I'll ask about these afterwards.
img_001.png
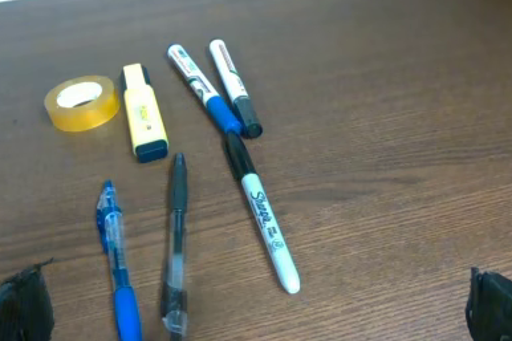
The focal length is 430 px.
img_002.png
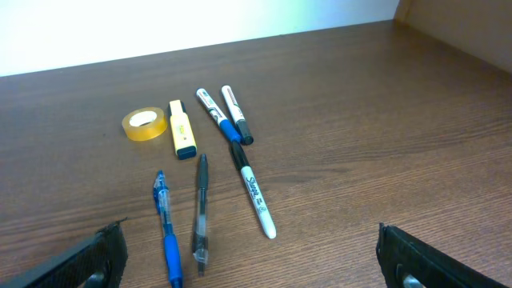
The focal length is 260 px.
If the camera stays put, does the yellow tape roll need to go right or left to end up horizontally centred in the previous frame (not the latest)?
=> Right.
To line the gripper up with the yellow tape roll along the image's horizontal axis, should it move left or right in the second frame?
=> Left.
